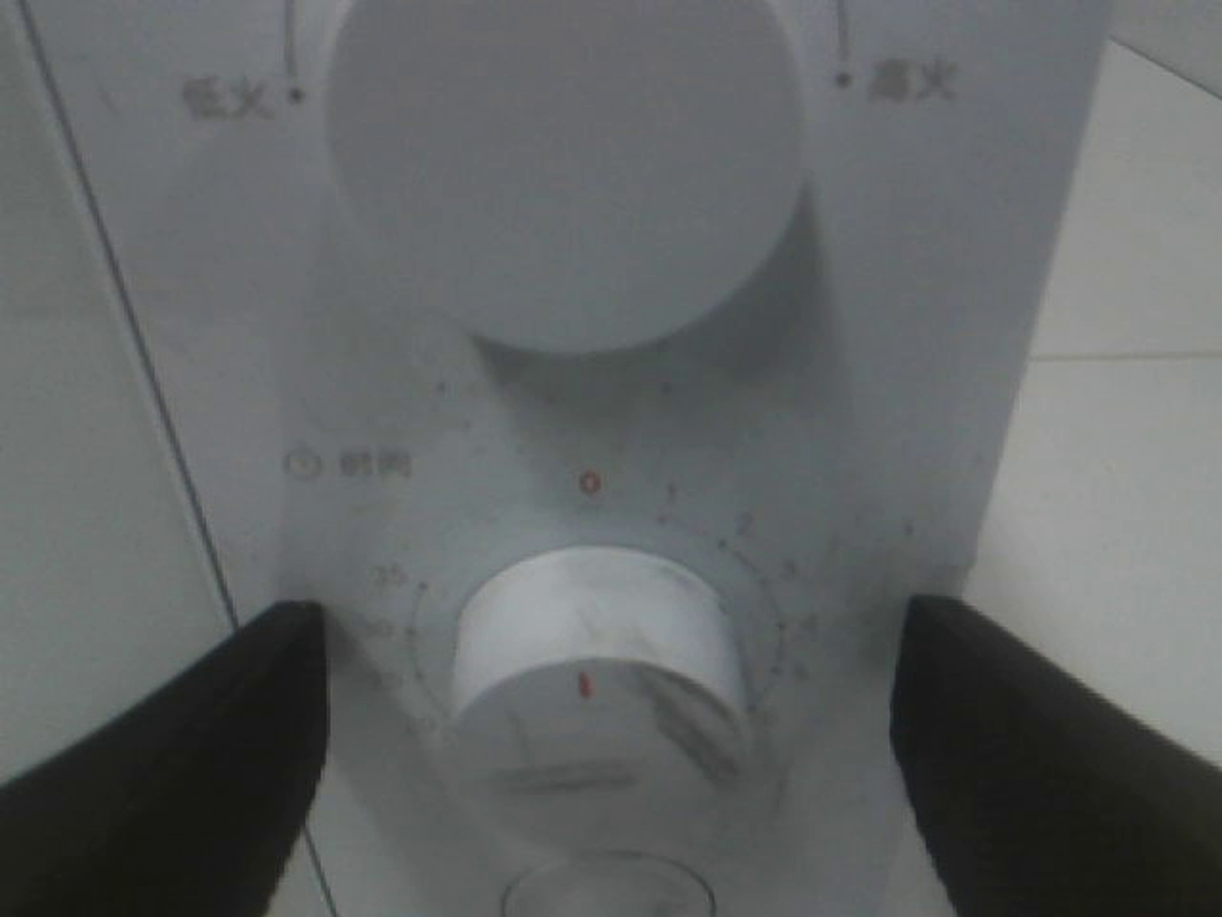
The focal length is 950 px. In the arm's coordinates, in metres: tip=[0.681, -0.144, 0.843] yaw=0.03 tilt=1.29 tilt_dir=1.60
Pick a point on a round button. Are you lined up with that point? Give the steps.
Round button: pixel (566, 172)
Spot straight below the gripper: (611, 669)
Error right in the image ~ -0.004 m
Error up in the image ~ -0.009 m, after correcting for the viewing angle (in raw pixels, the point is above the landing spot)
Image right, in the arm's axes = (cos(yaw), sin(yaw)) = (cos(0.03), sin(0.03)) = (1.000, 0.030)
Image up, in the arm's axes = (-sin(yaw), cos(yaw)) = (-0.030, 1.000)
Move = error right * image right + error up * image up = -0.004 * (1.000, 0.030) + (-0.009) * (-0.030, 1.000) = (-0.004, -0.009) m
New position = tip + move = (0.681, -0.144) + (-0.004, -0.009) = (0.677, -0.153) m
Distance to move = sqrt((-0.004)**2 + (-0.009)**2) = 0.010 m
Lined up (within 0.02 m)? 0.010 < 0.02, so yes
